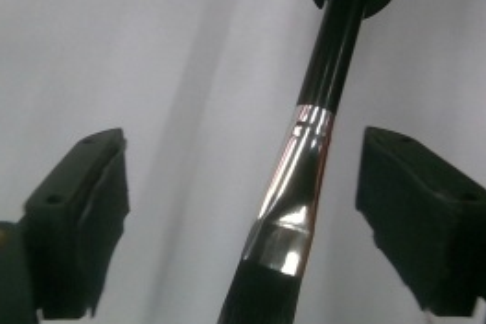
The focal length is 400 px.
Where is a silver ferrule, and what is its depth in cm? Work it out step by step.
Pixel: (278, 242)
Edge pixels: (271, 267), (323, 109)
Apparent span = √((323 - 271)² + (267 - 109)²) = 166 px
Physical span ≈ 4.6 cm
Depth = focal length × physical span / apparent span = 400 × 4.6 / 166 = 11.1 cm
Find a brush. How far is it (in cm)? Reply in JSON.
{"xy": [260, 304], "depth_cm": 10.4}
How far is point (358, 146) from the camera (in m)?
0.186
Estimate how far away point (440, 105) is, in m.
0.195
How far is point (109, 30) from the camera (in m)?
0.196
